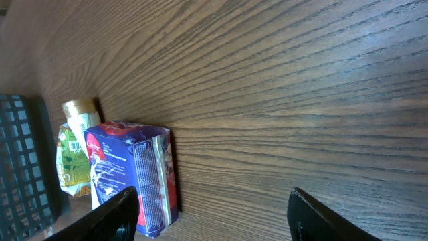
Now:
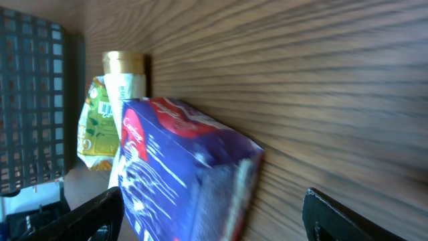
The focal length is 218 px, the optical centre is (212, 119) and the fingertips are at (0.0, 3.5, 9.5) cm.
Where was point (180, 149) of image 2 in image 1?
[118, 141]
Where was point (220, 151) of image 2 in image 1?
[140, 135]
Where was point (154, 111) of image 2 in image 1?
[103, 128]
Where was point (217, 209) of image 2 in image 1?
[147, 167]
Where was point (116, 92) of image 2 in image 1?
[79, 129]
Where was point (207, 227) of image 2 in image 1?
[145, 180]
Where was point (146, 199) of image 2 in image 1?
[110, 181]
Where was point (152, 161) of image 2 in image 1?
[108, 157]
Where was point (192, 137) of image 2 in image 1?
[124, 133]
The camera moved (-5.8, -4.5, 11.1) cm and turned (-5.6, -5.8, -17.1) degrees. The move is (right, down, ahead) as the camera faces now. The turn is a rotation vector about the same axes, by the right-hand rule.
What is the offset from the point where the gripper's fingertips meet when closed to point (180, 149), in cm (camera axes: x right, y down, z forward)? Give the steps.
Match in image 1: (118, 141)
Lens distortion: small
Corrected for the turn = (118, 141) rotated by (5.6, 5.8, 17.1) degrees = (144, 95)
Parallax in y = 95 − 149 = -54 px
Pixels from centre = 95 − 119 = -24 px
Depth = (focal length × move down − pixels from centre × move ahead) ÷ parallax = (218 × (-4.5) − (-24) × 11.1) ÷ (-54) = (-981 − (-266.4)) ÷ (-54) = -714.6 ÷ (-54) = 13.2 cm
Right of the camera = (x − centre x) × depth ÷ focal length = (180 − 212) × 13.2 ÷ 218 = -1.9 cm
Down from the camera = (y − centre y) × depth ÷ focal length = (149 − 119) × 13.2 ÷ 218 = 1.8 cm
From the fingertips = (right, down, depth) − fingertips = (-1.9, 1.8, 13.2) − (0.0, 3.5, 9.5) = (-1.9, -1.7, 3.7) cm
Would the fingertips close on that exact spot? no
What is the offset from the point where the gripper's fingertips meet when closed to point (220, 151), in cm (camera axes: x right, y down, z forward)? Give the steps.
Match in image 1: (140, 135)
Lens distortion: small
Corrected for the turn = (140, 135) rotated by (5.6, 5.8, 17.1) degrees = (165, 96)
Parallax in x = 165 − 220 = -55 px
Pixels from centre = 165 − 212 = -47 px
Depth = (focal length × move right − pixels from centre × move ahead) ÷ parallax = (218 × (-5.8) − (-47) × 11.1) ÷ (-55) = (-1264.4 − (-521.7)) ÷ (-55) = -742.7 ÷ (-55) = 13.5 cm
Right of the camera = (x − centre x) × depth ÷ focal length = (220 − 212) × 13.5 ÷ 218 = 0.5 cm
Down from the camera = (y − centre y) × depth ÷ focal length = (151 − 119) × 13.5 ÷ 218 = 2.0 cm
From the fingertips = (right, down, depth) − fingertips = (0.5, 2.0, 13.5) − (0.0, 3.5, 9.5) = (0.5, -1.5, 4.0) cm
Would the fingertips close on that exact spot? no
